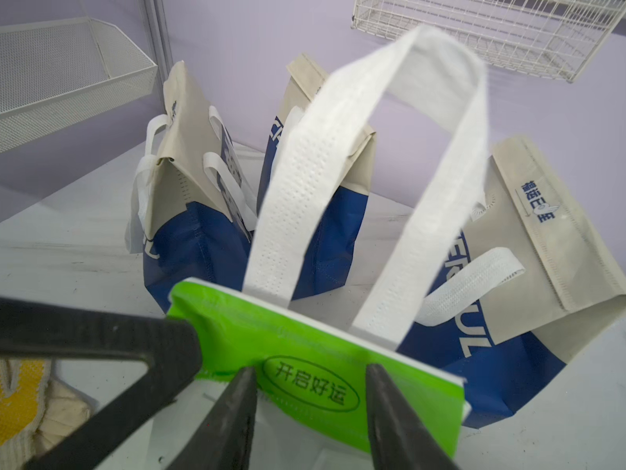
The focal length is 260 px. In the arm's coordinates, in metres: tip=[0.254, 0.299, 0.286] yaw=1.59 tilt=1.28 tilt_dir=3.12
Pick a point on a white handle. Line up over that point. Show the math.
White handle: pixel (495, 268)
Where the gripper would land: (311, 379)
Offset right in the picture ≈ 0.155 m
Offset up in the picture ≈ 0.101 m
Picture right, in the arm's axes = (cos(yaw), sin(yaw)) = (cos(1.59), sin(1.59)) = (-0.019, 1.000)
Picture up, in the arm's axes = (-sin(yaw), cos(yaw)) = (-1.000, -0.019)
Move = offset right * picture right + offset up * picture up = 0.155 * (-0.019, 1.000) + 0.101 * (-1.000, -0.019) = (-0.104, 0.153) m
New position = tip + move = (0.254, 0.299) + (-0.104, 0.153) = (0.150, 0.452) m
Distance to move = sqrt((-0.104)^2 + 0.153^2) = 0.185 m
Lined up before the move (within 0.02 m)? 0.185 >= 0.02, so no
